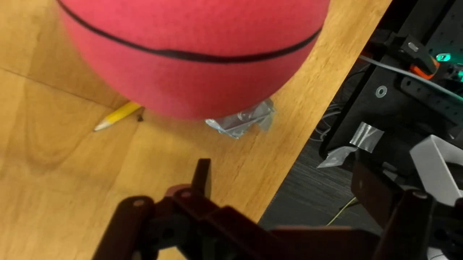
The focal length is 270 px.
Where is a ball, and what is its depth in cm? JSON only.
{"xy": [196, 57], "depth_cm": 8.7}
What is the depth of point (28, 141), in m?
0.19
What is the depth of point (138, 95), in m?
0.11
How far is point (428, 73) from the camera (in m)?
0.38
